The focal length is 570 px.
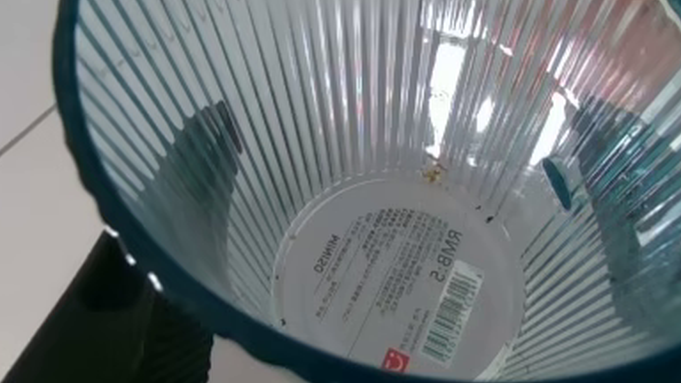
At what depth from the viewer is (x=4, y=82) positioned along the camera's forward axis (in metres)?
0.46

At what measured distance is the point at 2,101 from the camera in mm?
459

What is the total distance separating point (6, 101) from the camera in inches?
18.05

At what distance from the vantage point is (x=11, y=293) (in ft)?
1.55

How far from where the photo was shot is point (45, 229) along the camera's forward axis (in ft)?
1.53
